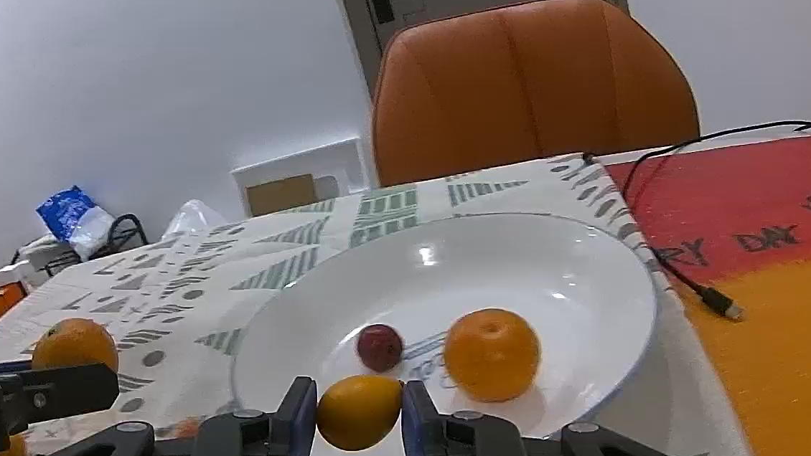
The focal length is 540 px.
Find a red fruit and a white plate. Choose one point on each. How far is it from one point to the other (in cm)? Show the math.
Red fruit: at (381, 347), depth ≈ 26.6 cm
White plate: at (584, 292), depth ≈ 25.6 cm
Offset in the image plane ≈ 10.7 cm
Depth offset = 26.6 − 25.6 = 1.0 cm
Straight-line distance = √(offset in the image plane² + depth offset²) = √(10.7² + 1.0²) = 10.7 cm
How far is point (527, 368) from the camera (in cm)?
21.5
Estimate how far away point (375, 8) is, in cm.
153.2
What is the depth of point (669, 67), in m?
0.629
